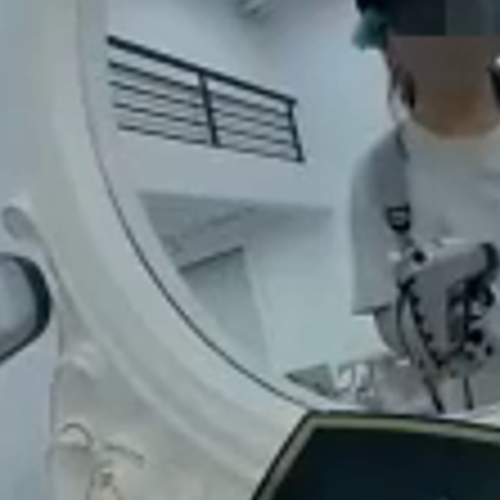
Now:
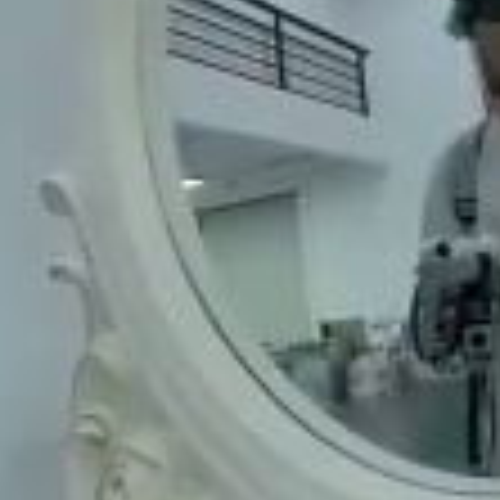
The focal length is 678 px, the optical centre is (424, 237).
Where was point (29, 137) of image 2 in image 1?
out of view
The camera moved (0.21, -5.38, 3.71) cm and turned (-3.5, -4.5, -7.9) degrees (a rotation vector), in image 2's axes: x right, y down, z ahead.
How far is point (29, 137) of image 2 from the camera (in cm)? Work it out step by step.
Match in image 1: out of view, so can't triangulate
Depth ≈ 51.7 cm
